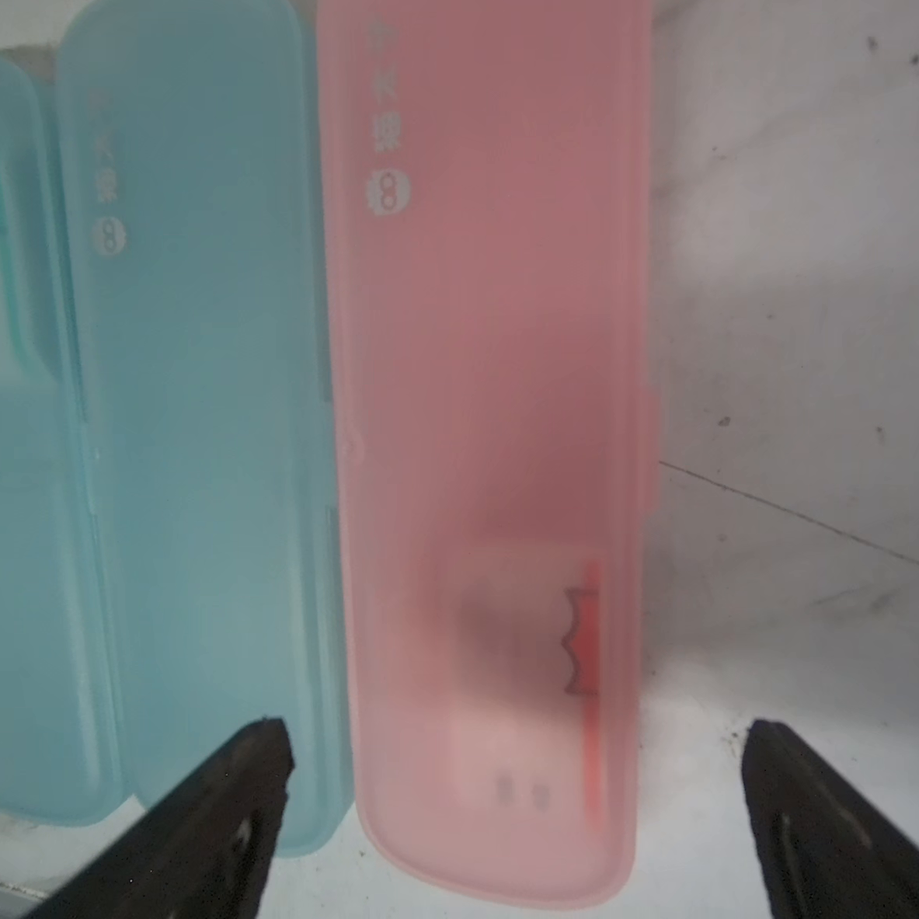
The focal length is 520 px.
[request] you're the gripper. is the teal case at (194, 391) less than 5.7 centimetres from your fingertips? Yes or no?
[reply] no
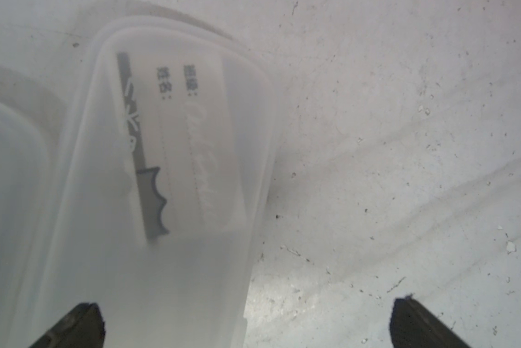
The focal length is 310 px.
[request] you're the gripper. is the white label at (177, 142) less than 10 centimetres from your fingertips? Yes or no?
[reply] yes
